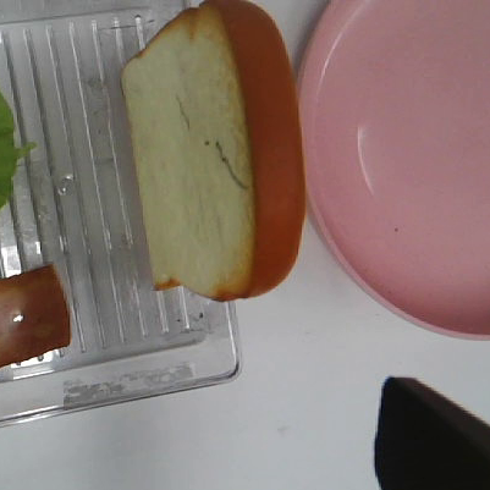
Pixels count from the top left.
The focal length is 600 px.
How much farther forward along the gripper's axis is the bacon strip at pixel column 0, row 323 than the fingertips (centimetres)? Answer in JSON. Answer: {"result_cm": 16.8}
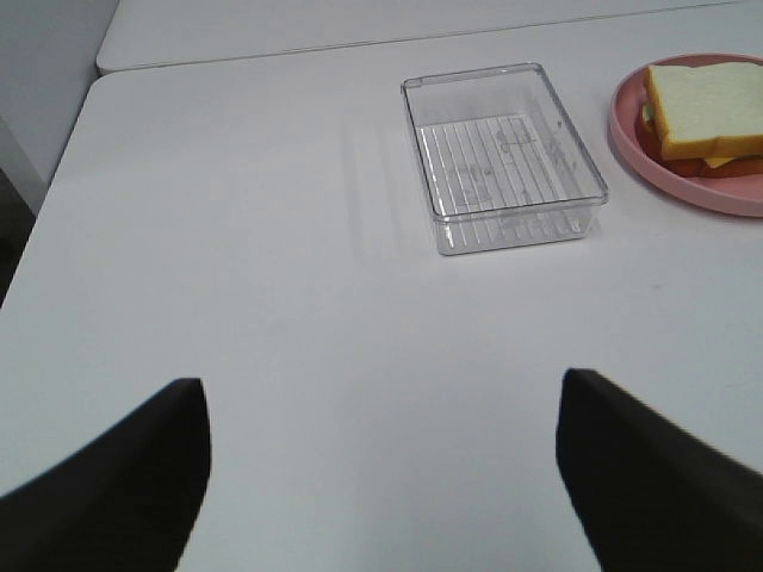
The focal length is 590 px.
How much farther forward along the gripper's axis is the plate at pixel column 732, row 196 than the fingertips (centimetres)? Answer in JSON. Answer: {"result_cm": 34.5}
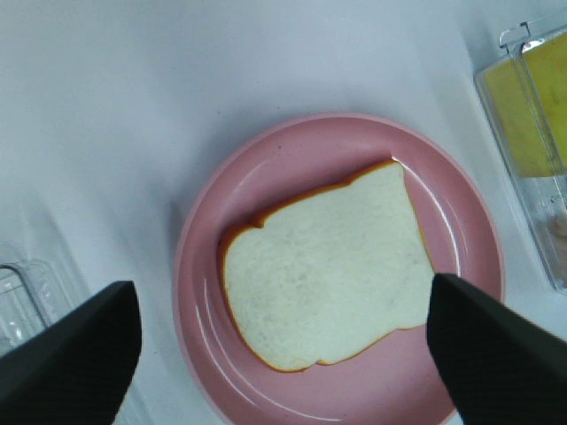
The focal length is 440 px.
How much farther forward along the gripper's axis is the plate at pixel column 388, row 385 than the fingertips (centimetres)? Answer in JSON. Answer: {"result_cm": 12.7}
